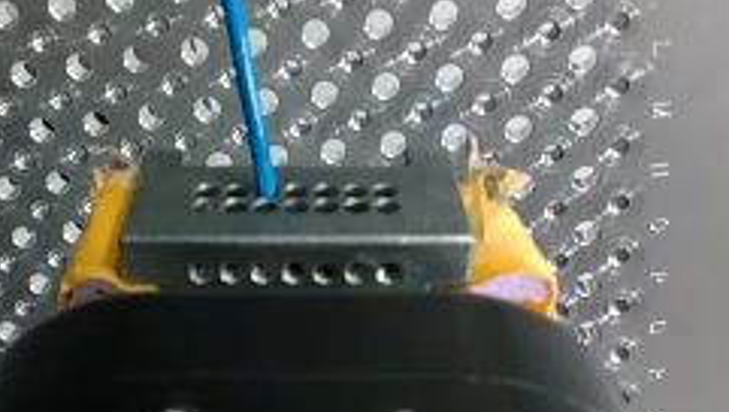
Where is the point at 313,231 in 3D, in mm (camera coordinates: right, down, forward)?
(-6, 3, 111)

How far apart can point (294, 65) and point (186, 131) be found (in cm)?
4.4

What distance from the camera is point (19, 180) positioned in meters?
0.317

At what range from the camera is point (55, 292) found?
33.7cm

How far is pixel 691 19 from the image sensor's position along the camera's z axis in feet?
0.933

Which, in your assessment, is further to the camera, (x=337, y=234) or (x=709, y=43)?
(x=709, y=43)

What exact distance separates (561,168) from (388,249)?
205 millimetres

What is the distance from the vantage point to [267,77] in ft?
0.974

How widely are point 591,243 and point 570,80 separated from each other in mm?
59

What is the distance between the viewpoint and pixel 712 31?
11.25 inches

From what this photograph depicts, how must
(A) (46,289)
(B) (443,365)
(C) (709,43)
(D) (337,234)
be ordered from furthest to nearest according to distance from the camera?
(A) (46,289) > (C) (709,43) > (D) (337,234) > (B) (443,365)

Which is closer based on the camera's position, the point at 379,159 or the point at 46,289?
the point at 379,159

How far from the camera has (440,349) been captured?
0.276ft

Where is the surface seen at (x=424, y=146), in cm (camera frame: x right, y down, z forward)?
(2.0, -2.0, 30.6)

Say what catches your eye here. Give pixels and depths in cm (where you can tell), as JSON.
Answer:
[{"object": "connector", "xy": [294, 237], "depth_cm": 11.0}, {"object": "blue cable", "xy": [234, 31]}]

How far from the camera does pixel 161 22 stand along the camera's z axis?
29.4 centimetres

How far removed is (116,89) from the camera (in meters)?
0.304

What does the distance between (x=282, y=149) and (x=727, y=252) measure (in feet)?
0.498
